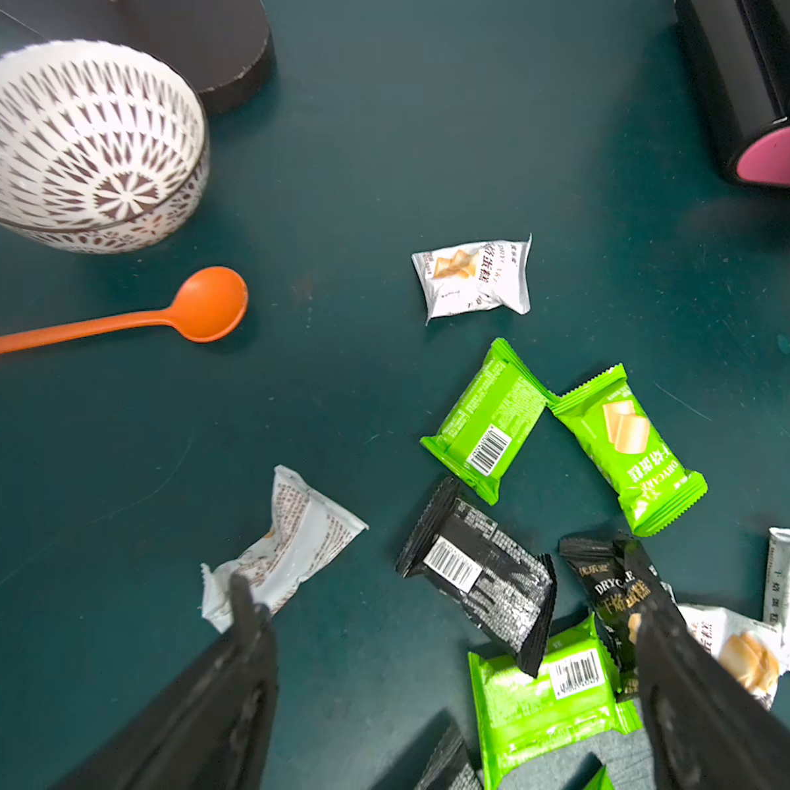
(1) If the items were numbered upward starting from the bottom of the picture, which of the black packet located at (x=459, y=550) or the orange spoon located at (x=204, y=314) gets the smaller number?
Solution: the black packet
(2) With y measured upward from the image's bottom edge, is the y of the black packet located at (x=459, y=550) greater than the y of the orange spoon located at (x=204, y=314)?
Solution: no
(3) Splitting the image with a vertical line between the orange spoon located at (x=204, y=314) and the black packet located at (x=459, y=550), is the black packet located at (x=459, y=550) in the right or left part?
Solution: right
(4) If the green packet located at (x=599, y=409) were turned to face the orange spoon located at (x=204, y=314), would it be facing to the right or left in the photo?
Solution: left
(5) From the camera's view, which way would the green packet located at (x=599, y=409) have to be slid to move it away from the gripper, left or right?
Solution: right
